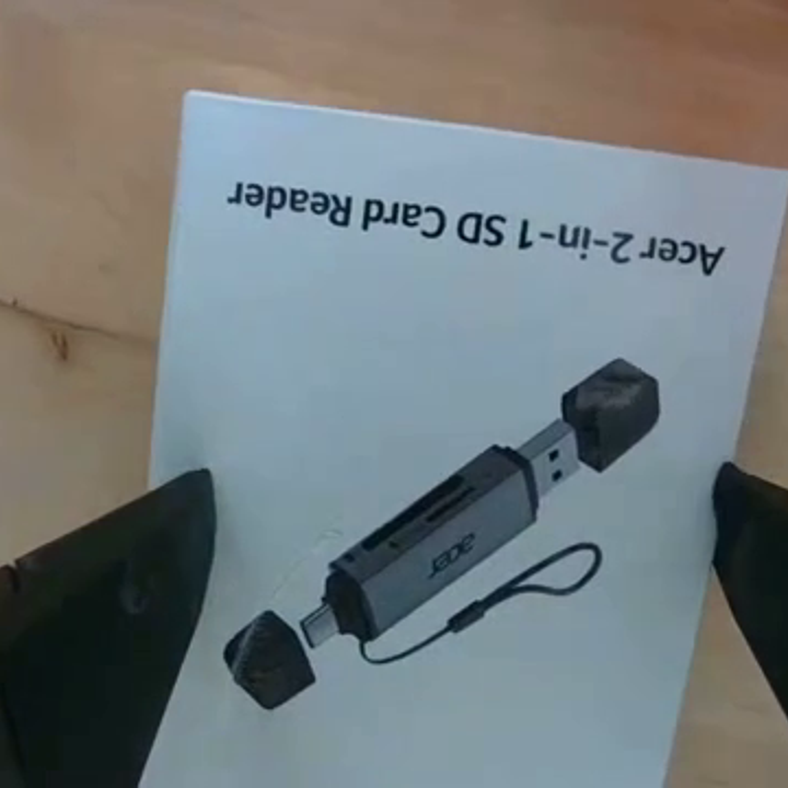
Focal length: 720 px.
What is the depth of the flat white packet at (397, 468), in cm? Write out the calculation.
Real span ≈ 8.5 cm
Endpoints: (154, 437), (710, 508)
Span in the image = √((710 − 154)² + (508 − 437)²) = 561 px
Distance = focal length × real span ÷ span in the image = 720 × 8.5 ÷ 561 = 10.9 cm
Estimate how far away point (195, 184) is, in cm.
10.2
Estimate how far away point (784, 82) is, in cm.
11.3
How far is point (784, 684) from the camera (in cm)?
9.1
